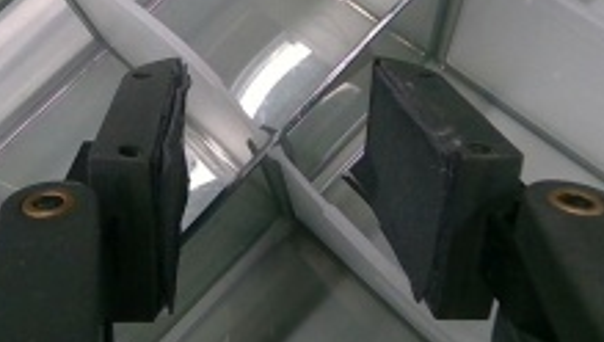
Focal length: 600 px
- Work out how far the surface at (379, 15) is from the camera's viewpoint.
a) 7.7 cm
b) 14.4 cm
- b) 14.4 cm
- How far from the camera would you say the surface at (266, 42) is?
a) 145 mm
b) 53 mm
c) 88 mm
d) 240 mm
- a) 145 mm
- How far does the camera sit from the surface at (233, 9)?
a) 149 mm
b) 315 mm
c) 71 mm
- a) 149 mm
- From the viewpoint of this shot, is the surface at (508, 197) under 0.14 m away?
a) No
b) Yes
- b) Yes
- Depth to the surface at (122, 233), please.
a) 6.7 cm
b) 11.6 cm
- a) 6.7 cm
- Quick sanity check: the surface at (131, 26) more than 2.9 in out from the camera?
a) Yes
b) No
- a) Yes
